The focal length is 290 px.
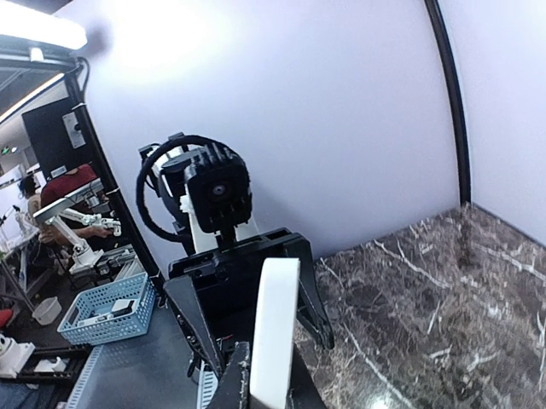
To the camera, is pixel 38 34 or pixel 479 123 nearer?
pixel 38 34

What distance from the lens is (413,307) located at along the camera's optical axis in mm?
516

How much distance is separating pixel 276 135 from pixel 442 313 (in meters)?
0.56

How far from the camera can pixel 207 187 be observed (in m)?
0.17

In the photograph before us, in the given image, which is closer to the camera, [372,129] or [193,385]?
[193,385]

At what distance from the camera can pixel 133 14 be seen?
57.8 centimetres

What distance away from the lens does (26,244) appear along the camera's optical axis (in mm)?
2459

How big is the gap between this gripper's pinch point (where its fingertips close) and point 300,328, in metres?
0.53

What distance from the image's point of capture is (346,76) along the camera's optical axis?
687 mm

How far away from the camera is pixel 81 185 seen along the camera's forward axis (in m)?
0.87

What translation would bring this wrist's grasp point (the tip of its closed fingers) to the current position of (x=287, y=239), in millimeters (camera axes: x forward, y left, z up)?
(129, -17, 26)

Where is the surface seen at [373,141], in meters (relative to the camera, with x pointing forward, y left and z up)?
(0.753, -0.297, 0.174)

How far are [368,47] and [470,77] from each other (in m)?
0.31

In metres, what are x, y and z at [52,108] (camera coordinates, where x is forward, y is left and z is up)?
(0.691, 0.644, 0.293)

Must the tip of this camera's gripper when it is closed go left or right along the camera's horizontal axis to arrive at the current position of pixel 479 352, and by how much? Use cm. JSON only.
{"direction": "right", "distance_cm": 36.0}

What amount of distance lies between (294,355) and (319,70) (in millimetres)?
721

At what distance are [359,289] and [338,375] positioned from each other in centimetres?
23.2

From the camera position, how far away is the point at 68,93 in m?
0.62

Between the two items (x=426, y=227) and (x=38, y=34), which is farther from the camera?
(x=426, y=227)

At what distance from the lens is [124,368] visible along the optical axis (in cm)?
58.0

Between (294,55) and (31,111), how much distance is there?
2.519 ft

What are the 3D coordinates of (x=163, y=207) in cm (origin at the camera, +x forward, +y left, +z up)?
(77.0, 27.9, -0.6)

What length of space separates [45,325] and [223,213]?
2.90 meters

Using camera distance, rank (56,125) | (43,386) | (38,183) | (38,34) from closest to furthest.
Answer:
(38,34)
(43,386)
(56,125)
(38,183)

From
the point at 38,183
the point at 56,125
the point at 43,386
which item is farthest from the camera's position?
the point at 38,183

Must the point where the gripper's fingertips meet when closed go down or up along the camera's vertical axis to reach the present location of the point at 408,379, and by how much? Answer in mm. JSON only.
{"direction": "down", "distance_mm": 232}

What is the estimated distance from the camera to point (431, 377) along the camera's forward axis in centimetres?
36.2
